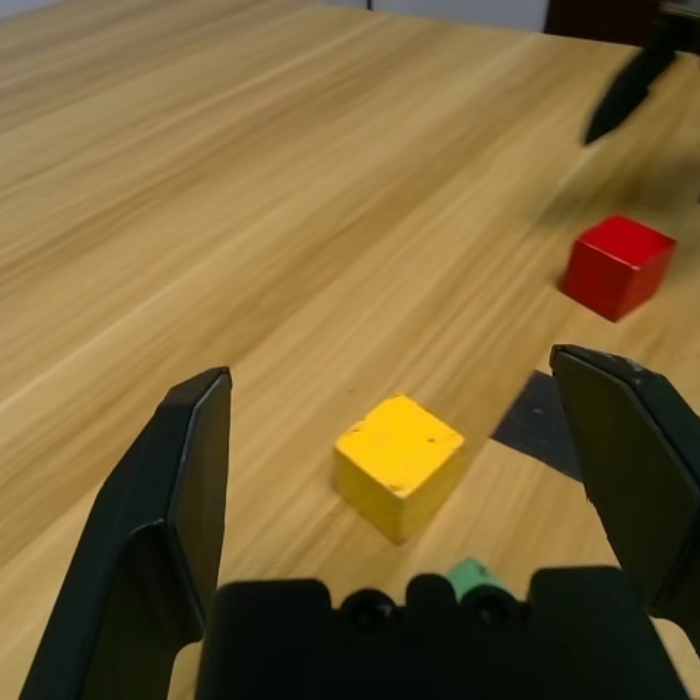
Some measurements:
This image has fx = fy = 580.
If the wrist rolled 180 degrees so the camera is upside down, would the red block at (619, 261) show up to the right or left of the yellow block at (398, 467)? left
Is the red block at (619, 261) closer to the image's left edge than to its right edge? no
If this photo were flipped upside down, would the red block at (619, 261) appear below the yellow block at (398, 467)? yes
